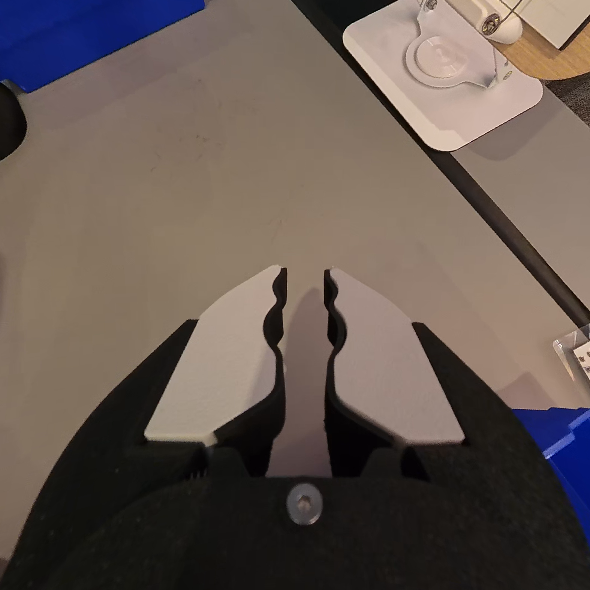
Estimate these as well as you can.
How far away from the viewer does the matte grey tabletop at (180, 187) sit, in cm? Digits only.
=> 35.9
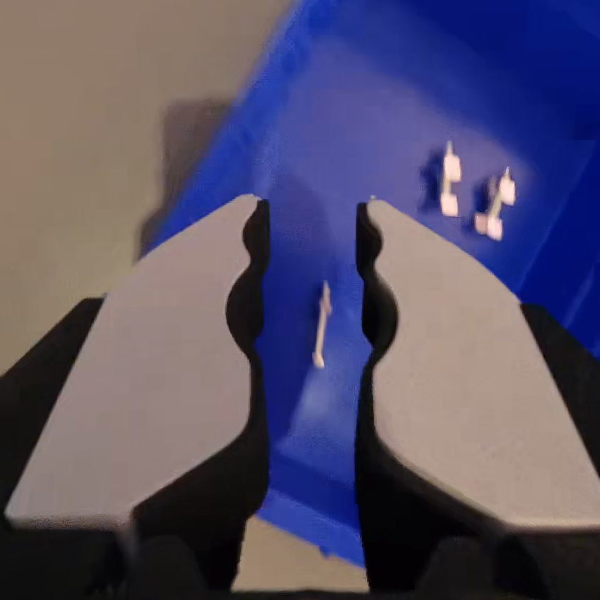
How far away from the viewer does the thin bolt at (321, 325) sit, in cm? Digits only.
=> 32.2
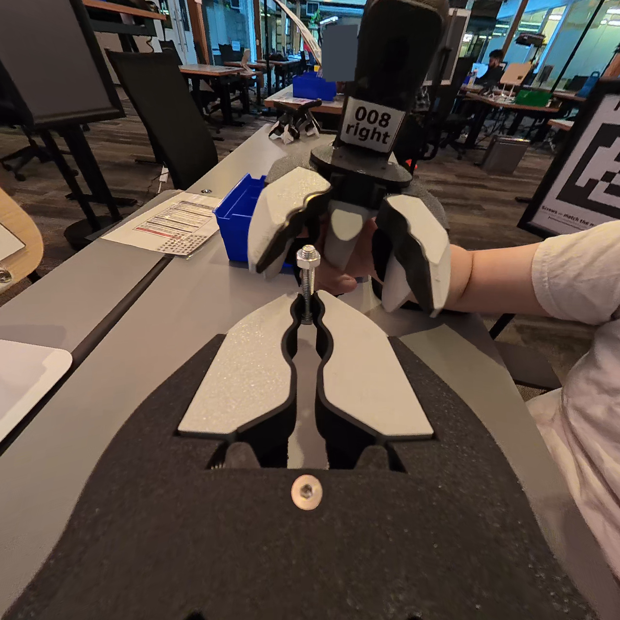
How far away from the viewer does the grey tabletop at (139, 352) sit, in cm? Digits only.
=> 35.2
